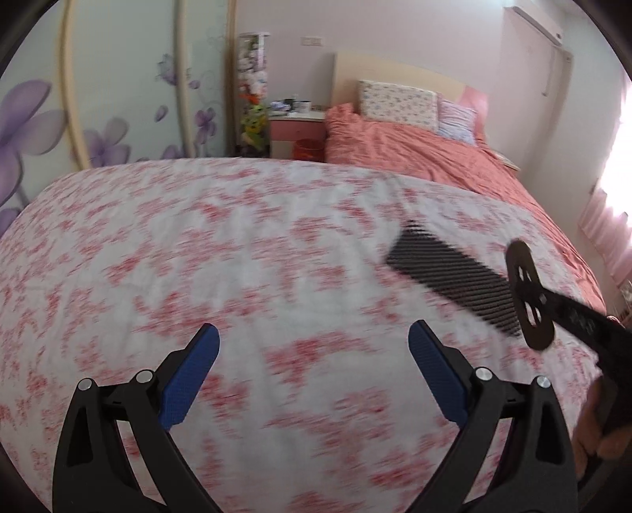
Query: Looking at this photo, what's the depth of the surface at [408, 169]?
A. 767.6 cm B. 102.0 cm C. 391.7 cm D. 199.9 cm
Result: B
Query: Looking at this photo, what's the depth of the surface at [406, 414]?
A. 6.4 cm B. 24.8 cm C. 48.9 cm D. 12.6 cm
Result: D
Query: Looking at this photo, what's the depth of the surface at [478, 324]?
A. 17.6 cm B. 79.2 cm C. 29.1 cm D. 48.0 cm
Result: A
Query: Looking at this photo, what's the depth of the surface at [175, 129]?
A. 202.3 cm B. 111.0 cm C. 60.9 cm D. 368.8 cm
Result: B
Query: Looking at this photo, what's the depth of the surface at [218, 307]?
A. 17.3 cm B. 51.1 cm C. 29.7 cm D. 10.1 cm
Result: A
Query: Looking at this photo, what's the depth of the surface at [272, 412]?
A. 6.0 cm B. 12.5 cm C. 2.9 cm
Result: B
